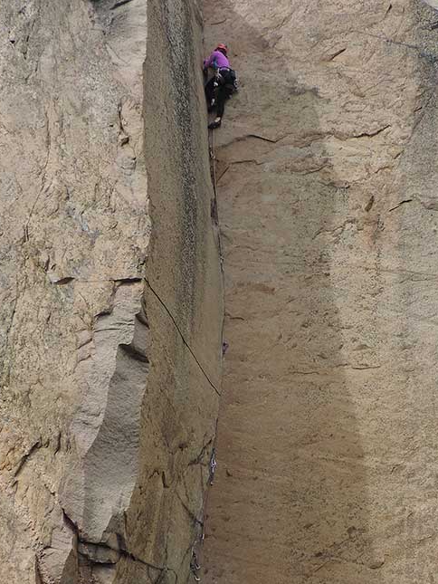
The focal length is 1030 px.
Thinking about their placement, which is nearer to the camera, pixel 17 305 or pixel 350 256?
pixel 17 305

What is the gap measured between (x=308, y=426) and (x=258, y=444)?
43 cm

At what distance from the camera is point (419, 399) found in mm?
7931

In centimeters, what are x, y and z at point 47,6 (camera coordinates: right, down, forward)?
(-125, -207, 780)

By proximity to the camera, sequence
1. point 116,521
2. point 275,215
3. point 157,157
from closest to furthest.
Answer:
point 116,521 → point 157,157 → point 275,215

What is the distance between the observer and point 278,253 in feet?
28.6

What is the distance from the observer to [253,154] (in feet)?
29.9

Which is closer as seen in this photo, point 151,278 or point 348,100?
point 151,278

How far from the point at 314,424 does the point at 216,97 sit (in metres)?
3.01

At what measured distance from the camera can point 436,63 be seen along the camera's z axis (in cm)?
889

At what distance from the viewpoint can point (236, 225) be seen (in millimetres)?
8878

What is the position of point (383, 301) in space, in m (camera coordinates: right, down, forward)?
(1.33, 0.08, 8.32)

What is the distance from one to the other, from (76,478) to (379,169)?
4.00 metres

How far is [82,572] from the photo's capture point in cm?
614

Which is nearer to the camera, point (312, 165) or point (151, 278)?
point (151, 278)

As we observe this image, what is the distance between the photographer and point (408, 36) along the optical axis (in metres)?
9.05

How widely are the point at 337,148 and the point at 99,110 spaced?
7.90 ft

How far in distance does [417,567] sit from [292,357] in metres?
1.95

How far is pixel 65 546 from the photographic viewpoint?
6.02 metres

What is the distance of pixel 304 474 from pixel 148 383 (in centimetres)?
190

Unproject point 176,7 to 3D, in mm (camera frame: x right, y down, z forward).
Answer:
(-343, -2268, 8562)

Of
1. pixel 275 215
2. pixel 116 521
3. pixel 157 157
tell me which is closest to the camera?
pixel 116 521

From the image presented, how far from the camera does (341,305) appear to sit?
8401 mm
